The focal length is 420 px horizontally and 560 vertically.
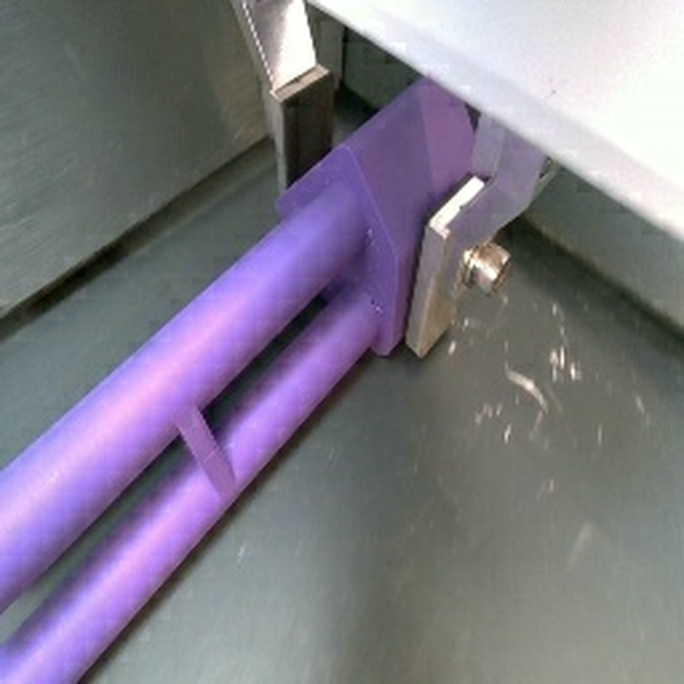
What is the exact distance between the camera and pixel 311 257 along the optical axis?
0.374 ft

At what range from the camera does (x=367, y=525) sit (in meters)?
0.116

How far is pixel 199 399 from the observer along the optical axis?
0.103 m

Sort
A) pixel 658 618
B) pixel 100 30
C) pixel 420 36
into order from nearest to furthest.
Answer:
pixel 420 36, pixel 658 618, pixel 100 30

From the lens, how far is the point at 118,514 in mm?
118

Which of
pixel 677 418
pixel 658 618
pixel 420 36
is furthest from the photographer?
pixel 677 418

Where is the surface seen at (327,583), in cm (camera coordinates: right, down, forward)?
(-0.2, 4.7, 10.9)

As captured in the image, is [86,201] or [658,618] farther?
[86,201]

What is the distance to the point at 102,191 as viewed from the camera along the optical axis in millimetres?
154

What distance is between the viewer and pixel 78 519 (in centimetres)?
9.3

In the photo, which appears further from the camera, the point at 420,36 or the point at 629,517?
the point at 629,517

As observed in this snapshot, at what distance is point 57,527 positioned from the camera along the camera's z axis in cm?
9.0

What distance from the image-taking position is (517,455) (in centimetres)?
12.4

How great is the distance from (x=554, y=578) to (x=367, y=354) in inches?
2.83

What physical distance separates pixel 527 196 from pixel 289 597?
0.313 ft

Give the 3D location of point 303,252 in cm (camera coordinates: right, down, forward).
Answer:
(-0.8, -1.9, 11.3)

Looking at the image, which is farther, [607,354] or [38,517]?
[607,354]

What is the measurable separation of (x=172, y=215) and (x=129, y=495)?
0.088m

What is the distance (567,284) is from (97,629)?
0.170m

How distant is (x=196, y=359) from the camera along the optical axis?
10.1 cm

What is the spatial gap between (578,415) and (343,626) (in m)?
0.086

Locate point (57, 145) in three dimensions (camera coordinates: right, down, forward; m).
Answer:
(-0.098, -0.053, 0.146)
